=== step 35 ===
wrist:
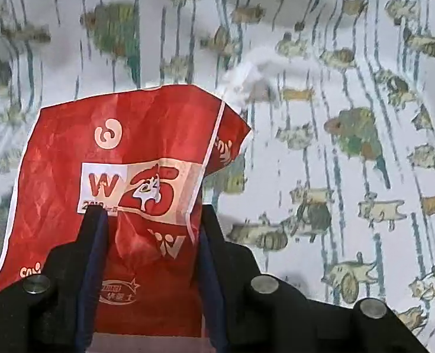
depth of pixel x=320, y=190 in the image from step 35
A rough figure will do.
0.34 m
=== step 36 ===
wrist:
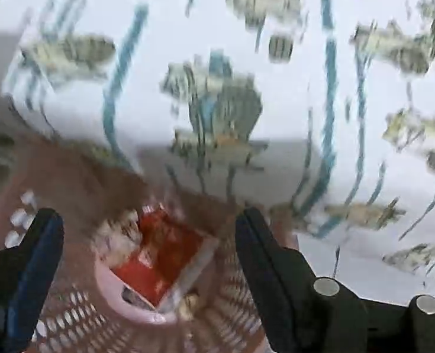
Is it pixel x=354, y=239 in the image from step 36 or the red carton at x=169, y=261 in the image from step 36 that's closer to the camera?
pixel x=354, y=239 in the image from step 36
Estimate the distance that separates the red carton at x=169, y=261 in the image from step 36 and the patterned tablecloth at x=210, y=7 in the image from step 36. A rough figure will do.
0.32 m
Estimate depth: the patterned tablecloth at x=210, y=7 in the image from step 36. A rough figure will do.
0.18 m
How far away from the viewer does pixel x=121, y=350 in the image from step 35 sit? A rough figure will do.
0.11 m
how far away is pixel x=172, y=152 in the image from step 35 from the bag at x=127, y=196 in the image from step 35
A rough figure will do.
0.02 m
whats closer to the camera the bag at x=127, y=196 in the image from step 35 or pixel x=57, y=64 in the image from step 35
the bag at x=127, y=196 in the image from step 35
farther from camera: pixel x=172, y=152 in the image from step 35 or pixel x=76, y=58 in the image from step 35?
pixel x=76, y=58 in the image from step 35
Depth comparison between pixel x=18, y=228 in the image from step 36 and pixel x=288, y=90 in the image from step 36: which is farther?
pixel x=18, y=228 in the image from step 36
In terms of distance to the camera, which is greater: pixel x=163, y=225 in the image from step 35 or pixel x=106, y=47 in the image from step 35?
pixel x=106, y=47 in the image from step 35
